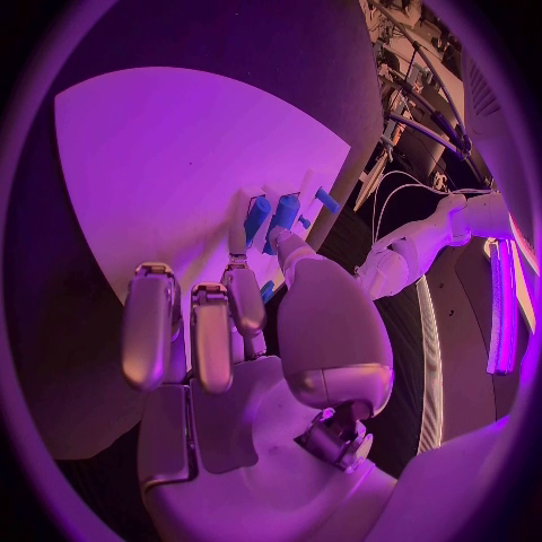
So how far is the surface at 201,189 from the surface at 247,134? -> 4.5 cm.
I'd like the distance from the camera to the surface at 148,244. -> 8.0 cm.
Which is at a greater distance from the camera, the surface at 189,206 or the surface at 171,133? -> The surface at 189,206.
